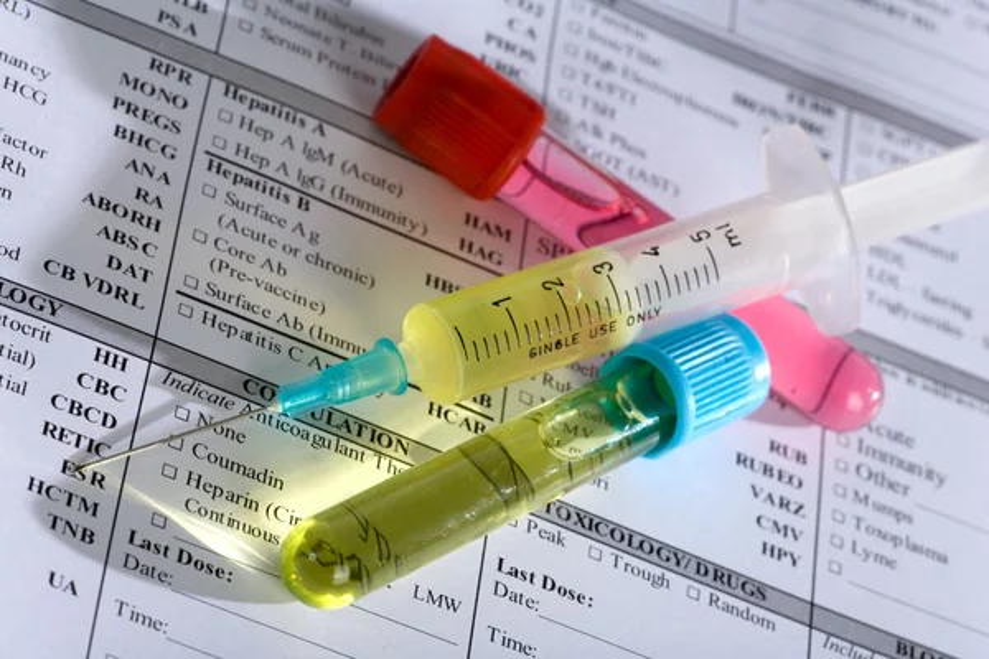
The test tube with blue cap at (529, 462) is how far from the camera in inches? Number only.
8.5
Tell me if the syringe needle is beyond 10 inches from the camera. Answer yes or no.
no
What's the range from the camera to the blue screw cap at (704, 374) in inches? Number only.
8.8
If I'm looking through this camera, how far away is the syringe barrel in inches? Number only.
8.9
What's the length of the vector from the test tube with blue cap at (529, 462) to the red screw cap at (460, 117) in inches? Number only.
2.4
How far would I have to move to get from the syringe barrel at (617, 294) to the syringe needle at (177, 437) in a straight line in inches? Number only.
2.7
How far from the camera would you say the red screw cap at (460, 117) is in inches? Number only.
9.5
